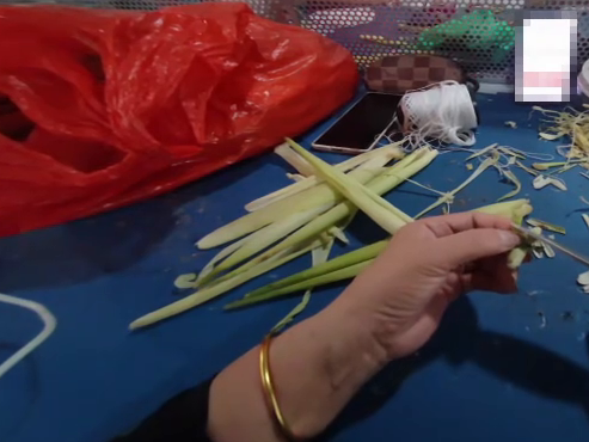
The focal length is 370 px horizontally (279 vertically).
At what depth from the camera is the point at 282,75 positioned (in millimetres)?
426

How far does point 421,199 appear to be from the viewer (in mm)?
372

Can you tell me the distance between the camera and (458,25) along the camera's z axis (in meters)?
0.490

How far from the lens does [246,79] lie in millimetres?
423

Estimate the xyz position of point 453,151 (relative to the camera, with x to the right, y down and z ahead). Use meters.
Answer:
(0.169, -0.097, 0.405)

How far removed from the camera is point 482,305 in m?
0.284

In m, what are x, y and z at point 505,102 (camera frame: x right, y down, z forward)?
(0.277, -0.214, 0.449)

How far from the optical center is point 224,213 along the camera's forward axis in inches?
17.85

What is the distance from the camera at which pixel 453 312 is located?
0.951 feet

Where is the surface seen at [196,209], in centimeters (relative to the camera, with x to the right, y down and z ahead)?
(-9.1, -2.1, 46.9)

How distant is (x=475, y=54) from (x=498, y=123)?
182 mm

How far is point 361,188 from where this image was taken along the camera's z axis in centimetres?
36.7

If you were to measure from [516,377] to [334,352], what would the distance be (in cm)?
12.9

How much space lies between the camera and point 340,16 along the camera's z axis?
82.9 cm

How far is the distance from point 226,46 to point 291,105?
0.377 ft
